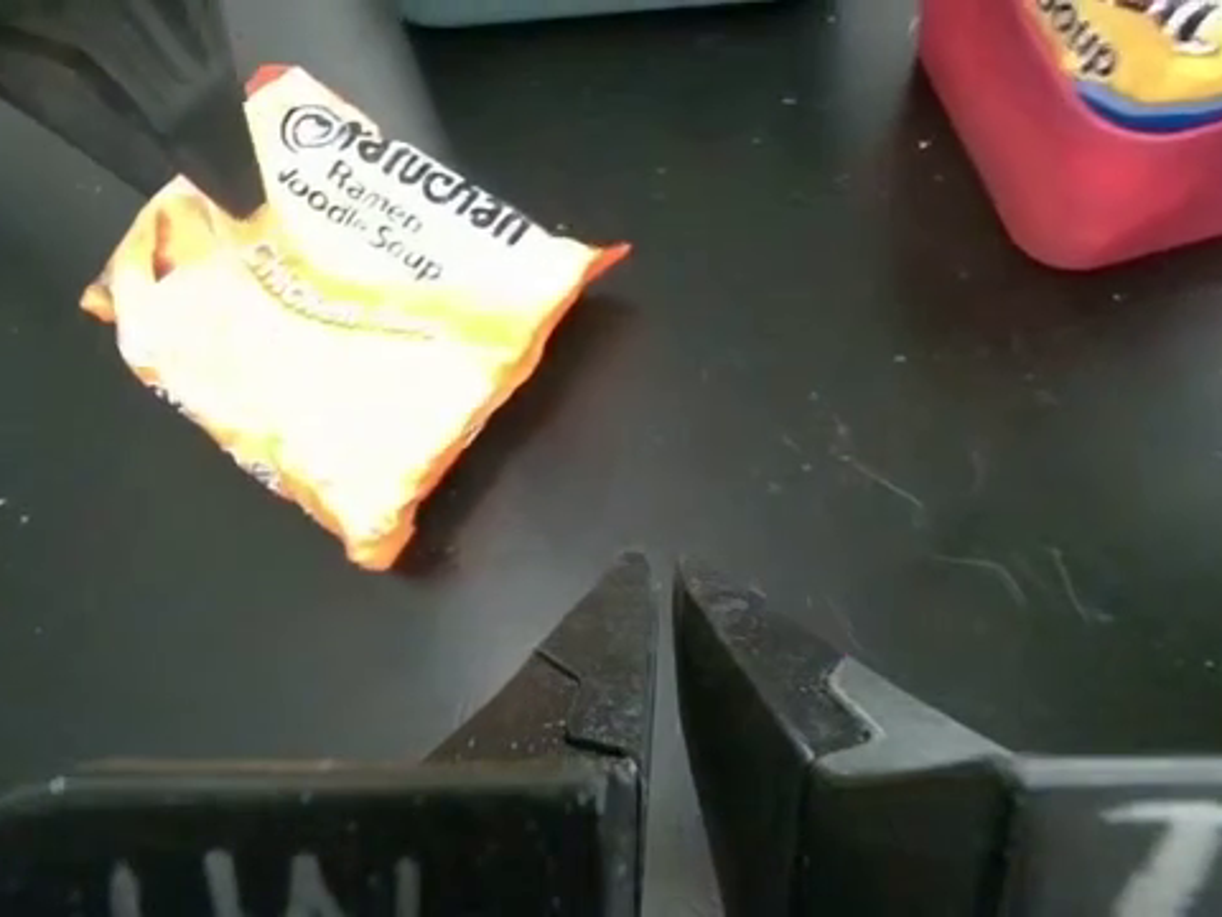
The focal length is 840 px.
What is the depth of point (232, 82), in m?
0.21
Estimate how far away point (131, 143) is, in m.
0.22
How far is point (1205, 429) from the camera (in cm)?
22.5
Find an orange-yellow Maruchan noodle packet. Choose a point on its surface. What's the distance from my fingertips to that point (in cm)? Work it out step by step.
Where the fingertips would meet: pixel (682, 601), depth ≈ 10.9 cm
Orange-yellow Maruchan noodle packet: pixel (334, 322), depth ≈ 24.0 cm
Forward = object depth - fingertip depth = 24.0 - 10.9 = 13.1 cm
Right of the fingertips ≈ -8.7 cm
Down from the fingertips ≈ -5.8 cm
Straight-line distance = sqrt(forward^2 + right^2 + down^2) = sqrt(13.1^2 + (-8.7)^2 + (-5.8)^2) = 16.8 cm
